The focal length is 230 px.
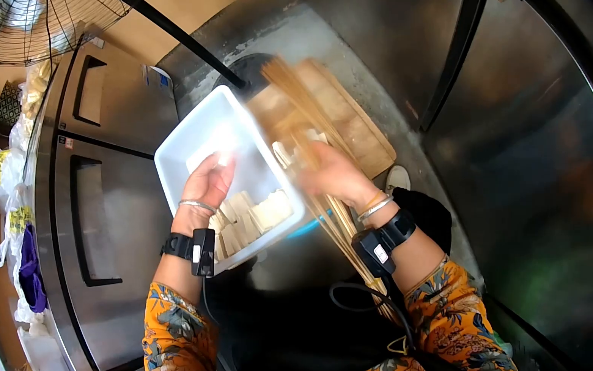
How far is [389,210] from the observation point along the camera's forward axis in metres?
0.293

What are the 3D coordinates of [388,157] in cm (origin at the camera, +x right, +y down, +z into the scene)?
(19.2, -5.7, 45.9)

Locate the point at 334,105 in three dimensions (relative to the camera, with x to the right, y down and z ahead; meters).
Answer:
(0.085, -0.178, 0.496)

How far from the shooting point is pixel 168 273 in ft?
0.932

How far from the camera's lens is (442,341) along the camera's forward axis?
181 mm

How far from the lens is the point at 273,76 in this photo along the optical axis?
54.6 centimetres

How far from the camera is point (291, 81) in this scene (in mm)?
527

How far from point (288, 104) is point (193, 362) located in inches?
21.48

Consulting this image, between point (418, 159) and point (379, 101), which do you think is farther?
point (379, 101)

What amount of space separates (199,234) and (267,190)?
9.43 inches

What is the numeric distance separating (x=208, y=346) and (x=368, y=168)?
433 millimetres

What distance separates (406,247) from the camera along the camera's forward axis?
0.910 ft

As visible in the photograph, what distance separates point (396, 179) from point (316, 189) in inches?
19.53

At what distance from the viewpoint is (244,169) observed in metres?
0.529

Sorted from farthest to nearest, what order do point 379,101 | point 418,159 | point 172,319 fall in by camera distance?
1. point 379,101
2. point 418,159
3. point 172,319

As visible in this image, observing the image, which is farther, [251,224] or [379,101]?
[379,101]

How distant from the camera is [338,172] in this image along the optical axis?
313 mm

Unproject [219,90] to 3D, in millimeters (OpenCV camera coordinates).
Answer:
(-176, -220, 488)

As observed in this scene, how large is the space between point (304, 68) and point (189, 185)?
1.287 feet

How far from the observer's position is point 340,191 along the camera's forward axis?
31.7 centimetres

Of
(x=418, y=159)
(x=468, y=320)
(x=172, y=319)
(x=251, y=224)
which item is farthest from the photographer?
(x=418, y=159)

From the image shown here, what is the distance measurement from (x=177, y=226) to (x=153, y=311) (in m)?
0.138

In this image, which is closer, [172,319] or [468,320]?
[468,320]
